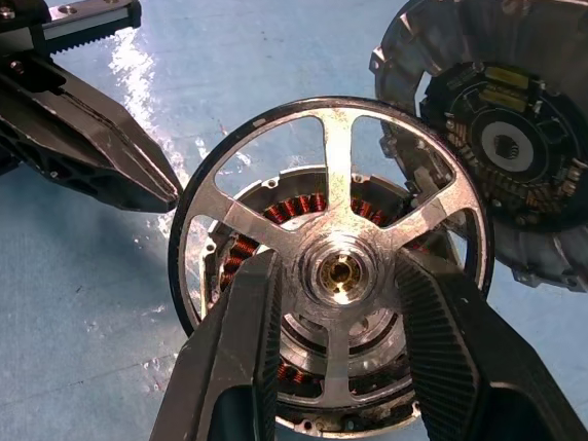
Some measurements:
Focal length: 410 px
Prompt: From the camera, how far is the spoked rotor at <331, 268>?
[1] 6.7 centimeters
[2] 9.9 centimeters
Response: [2] 9.9 centimeters

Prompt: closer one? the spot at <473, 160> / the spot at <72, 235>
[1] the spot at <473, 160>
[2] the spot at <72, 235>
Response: [1] the spot at <473, 160>

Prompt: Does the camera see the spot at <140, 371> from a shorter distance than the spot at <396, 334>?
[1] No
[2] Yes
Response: [1] No

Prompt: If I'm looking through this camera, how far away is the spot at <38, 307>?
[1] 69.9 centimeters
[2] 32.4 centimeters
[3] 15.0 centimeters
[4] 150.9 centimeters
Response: [3] 15.0 centimeters

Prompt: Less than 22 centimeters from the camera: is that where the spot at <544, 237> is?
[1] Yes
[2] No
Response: [1] Yes

